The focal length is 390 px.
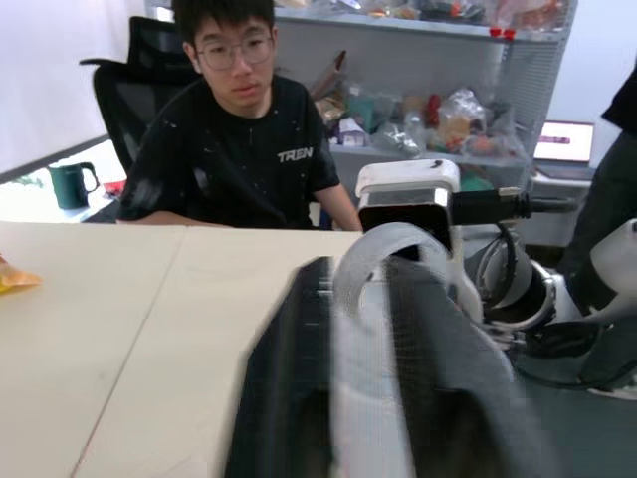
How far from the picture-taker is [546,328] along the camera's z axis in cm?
34.2

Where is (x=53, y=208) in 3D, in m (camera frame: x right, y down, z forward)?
(-0.933, -0.120, 1.361)

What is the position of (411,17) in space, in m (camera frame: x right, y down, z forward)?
(0.324, -0.787, 1.351)

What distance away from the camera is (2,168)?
0.98 meters

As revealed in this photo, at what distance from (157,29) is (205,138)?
0.43m

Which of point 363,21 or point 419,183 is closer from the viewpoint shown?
point 419,183

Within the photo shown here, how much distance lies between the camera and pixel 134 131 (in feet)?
3.46

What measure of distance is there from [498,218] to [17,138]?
123.3cm

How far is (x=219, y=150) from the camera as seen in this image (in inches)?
33.99

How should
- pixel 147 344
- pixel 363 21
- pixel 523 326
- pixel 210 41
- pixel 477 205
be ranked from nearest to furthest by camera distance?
1. pixel 477 205
2. pixel 523 326
3. pixel 147 344
4. pixel 210 41
5. pixel 363 21

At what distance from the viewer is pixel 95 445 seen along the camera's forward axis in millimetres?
320

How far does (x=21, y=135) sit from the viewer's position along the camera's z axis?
40.09 inches

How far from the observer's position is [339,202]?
1.04m

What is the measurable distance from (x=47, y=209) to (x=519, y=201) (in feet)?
5.16

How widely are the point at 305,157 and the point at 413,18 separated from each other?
78.0 centimetres

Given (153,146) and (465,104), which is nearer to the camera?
(153,146)

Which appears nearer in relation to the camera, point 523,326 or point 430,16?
point 523,326

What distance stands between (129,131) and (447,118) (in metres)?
1.15

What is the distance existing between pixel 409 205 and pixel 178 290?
16.76 inches

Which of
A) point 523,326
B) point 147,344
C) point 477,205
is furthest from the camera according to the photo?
point 147,344

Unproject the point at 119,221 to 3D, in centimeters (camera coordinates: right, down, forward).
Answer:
(-44.3, -4.7, 86.8)

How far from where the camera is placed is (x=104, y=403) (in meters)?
0.36

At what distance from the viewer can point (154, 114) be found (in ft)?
3.63
